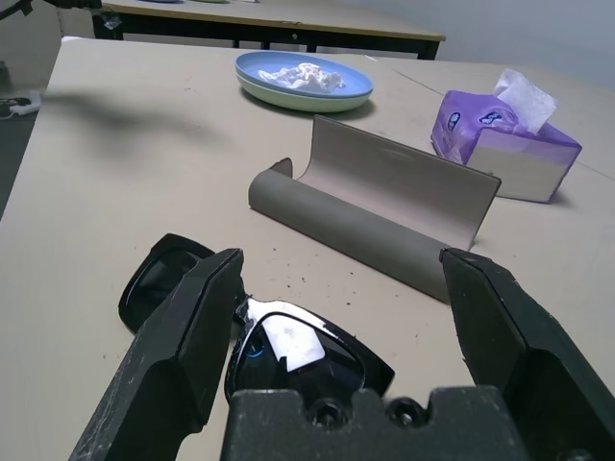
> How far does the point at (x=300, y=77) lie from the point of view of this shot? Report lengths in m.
0.466 m.
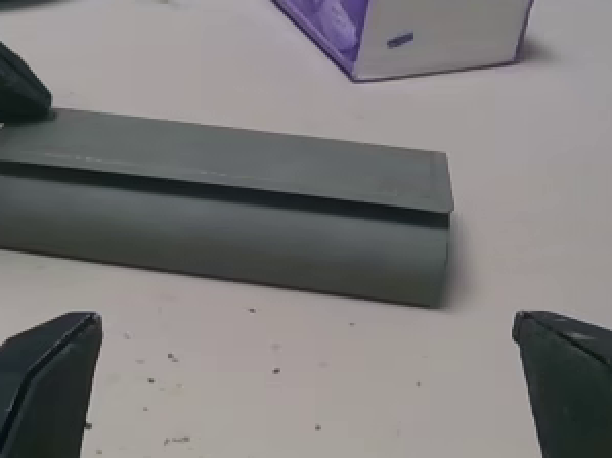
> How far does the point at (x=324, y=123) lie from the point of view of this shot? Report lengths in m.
0.357 m.
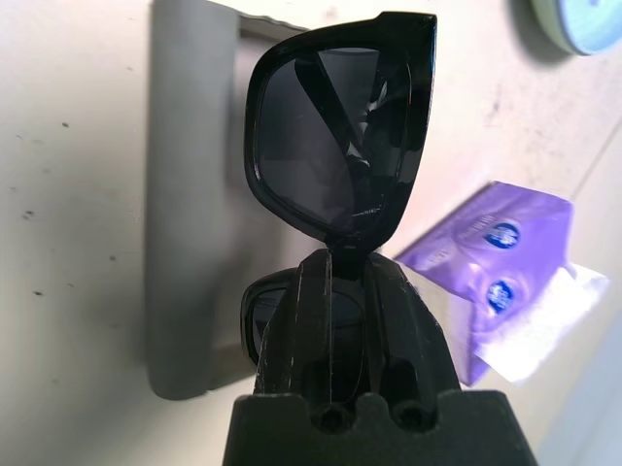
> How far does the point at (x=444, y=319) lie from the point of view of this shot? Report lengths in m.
0.249 m.
